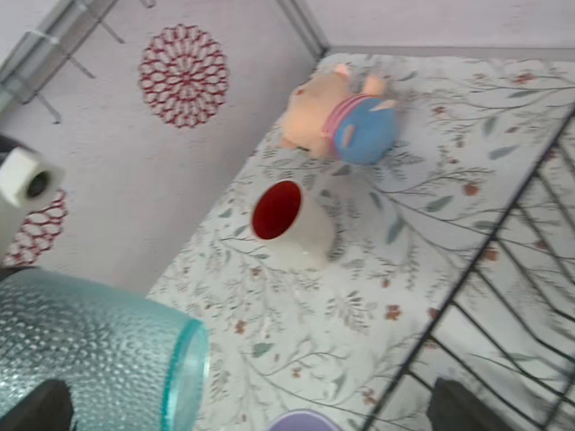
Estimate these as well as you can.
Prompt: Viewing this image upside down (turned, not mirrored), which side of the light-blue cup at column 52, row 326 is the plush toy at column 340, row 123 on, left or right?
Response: left

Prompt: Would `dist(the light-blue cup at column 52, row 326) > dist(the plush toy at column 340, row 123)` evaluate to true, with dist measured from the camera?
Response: no

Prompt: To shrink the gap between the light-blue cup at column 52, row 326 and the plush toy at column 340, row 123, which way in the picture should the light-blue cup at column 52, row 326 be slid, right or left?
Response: right

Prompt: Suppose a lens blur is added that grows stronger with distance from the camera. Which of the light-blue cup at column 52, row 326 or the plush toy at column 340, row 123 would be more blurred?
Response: the plush toy

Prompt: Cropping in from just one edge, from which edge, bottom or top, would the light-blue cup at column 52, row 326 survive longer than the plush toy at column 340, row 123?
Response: top

